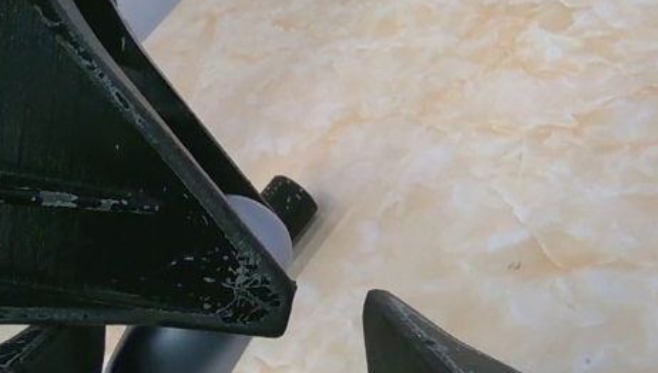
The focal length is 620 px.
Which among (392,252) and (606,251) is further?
(392,252)

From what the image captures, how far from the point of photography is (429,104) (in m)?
0.47

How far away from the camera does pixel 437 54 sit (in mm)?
495

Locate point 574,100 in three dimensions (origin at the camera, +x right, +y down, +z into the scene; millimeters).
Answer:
(153, -54, 412)

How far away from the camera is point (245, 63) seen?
1.997ft

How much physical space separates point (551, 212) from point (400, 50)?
0.21 meters

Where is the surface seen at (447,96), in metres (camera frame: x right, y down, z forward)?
(0.084, -0.065, 0.463)

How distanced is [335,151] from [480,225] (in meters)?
0.14

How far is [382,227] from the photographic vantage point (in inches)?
16.33

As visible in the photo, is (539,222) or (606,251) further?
(539,222)

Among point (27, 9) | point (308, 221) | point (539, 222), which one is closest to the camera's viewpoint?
point (27, 9)

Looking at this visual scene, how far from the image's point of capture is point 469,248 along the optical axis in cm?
37.8

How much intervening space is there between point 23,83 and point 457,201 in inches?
13.04

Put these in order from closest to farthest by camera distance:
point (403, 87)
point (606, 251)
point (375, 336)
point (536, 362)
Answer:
point (375, 336) → point (536, 362) → point (606, 251) → point (403, 87)

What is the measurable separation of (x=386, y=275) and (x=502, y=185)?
0.294 feet

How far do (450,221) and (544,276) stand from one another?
6.9 cm

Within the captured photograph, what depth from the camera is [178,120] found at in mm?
165

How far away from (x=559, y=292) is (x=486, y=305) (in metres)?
0.04

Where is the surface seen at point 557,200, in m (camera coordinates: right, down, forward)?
(0.130, 0.008, 0.374)

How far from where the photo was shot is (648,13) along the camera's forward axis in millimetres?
431

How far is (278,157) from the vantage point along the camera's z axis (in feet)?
1.65

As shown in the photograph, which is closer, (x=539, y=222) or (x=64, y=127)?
(x=64, y=127)

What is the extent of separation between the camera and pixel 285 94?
1.806 feet
